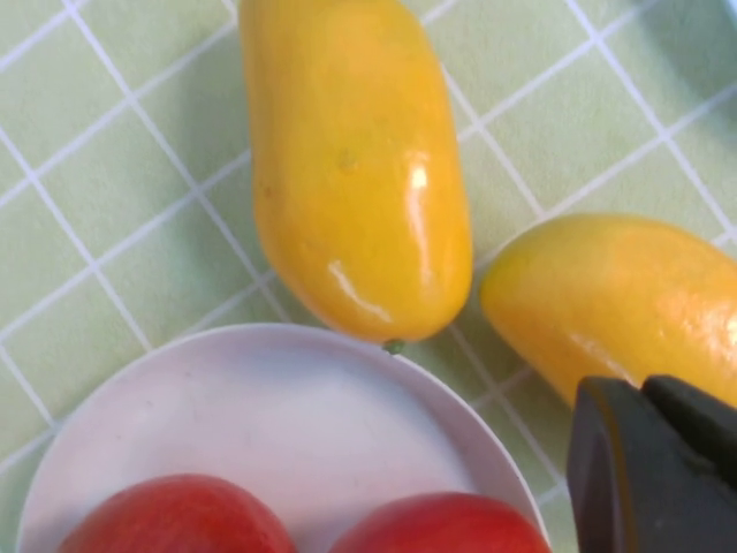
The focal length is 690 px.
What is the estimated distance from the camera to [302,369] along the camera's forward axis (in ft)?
0.826

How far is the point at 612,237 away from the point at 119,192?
17.5 cm

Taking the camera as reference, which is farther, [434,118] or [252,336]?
[252,336]

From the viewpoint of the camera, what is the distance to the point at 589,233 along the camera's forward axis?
8.20 inches

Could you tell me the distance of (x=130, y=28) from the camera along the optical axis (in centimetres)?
25.9

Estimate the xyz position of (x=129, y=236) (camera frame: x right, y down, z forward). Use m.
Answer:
(-0.088, -0.018, 0.263)

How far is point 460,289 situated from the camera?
20.0 cm

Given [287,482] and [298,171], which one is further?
[287,482]

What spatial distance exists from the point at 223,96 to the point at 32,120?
0.075m

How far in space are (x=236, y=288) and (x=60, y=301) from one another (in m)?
0.069

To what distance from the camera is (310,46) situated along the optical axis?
200 millimetres

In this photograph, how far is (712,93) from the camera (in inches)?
9.32

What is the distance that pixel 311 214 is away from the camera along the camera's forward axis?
0.649 feet

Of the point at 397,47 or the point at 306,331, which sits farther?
the point at 306,331

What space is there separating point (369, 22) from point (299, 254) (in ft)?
0.228

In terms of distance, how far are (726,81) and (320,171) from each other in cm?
14.5

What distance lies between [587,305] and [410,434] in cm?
8.4

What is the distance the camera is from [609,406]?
0.100 metres

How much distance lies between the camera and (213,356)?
0.821ft

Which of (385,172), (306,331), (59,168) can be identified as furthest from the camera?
(59,168)

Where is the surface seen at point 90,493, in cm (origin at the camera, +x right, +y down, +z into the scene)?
(-10.1, 7.7, 26.0)

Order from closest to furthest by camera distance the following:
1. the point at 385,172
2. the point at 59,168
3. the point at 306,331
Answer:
the point at 385,172
the point at 306,331
the point at 59,168

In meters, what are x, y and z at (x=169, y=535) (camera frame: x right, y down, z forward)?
(-0.053, 0.069, 0.193)
